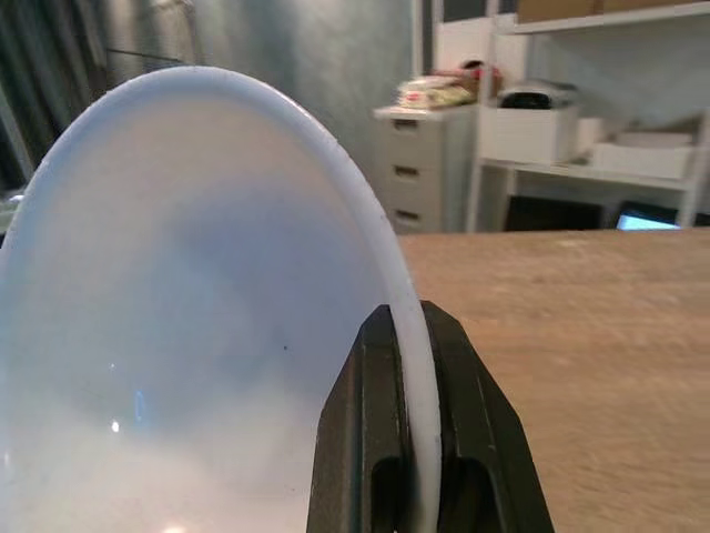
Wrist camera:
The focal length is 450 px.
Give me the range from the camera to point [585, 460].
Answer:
8.7 inches
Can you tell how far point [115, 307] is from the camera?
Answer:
5.6 inches
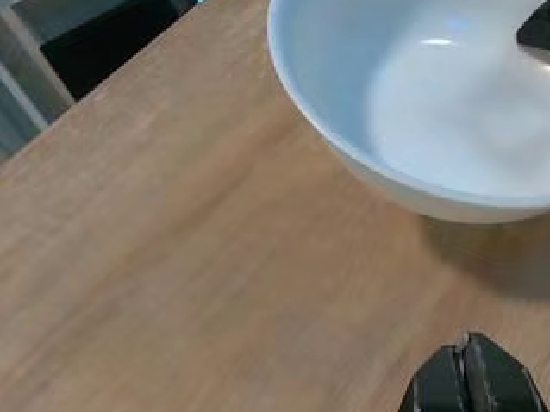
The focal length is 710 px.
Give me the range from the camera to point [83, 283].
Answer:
15.4 inches
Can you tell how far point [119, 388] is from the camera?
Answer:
12.3 inches
